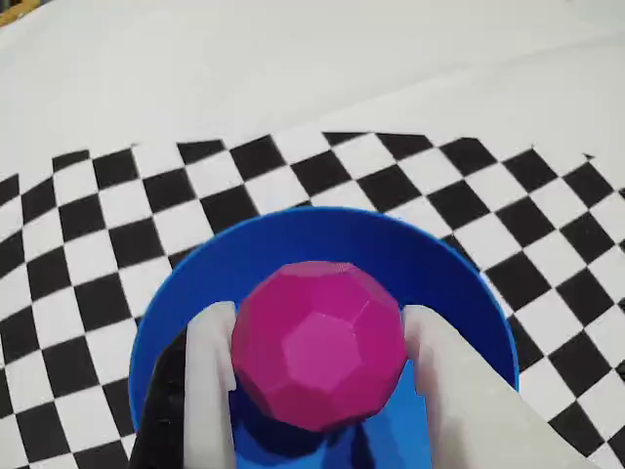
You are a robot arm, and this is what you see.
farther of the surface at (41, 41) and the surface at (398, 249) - The surface at (41, 41)
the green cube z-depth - Green cube not found
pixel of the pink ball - (318, 345)
